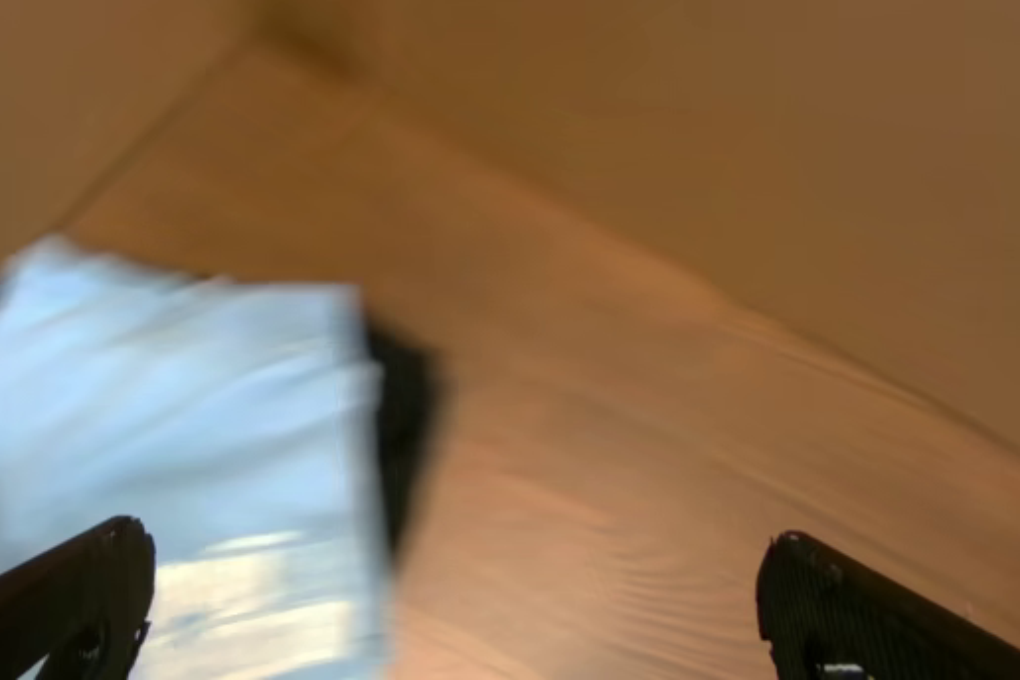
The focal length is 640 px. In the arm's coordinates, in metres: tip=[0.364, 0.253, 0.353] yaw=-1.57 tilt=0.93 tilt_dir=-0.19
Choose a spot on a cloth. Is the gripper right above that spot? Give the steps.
Cloth: at (157, 396)
Spot straight below the gripper: (314, 616)
Gap right in the picture: about -0.121 m
Gap up in the picture: about 0.137 m
Picture right, in the arm's axes = (cos(yaw), sin(yaw)) = (cos(-1.57), sin(-1.57)) = (0.001, -1.000)
Picture up, in the arm's axes = (-sin(yaw), cos(yaw)) = (1.000, 0.001)
Move = gap right * picture right + gap up * picture up = -0.121 * (0.001, -1.000) + 0.137 * (1.000, 0.001) = (0.137, 0.121) m
New position = tip + move = (0.364, 0.253) + (0.137, 0.121) = (0.501, 0.374) m
Distance to move = sqrt(0.137^2 + 0.121^2) = 0.183 m
Lined up (within 0.02 m)? 0.183 >= 0.02, so no
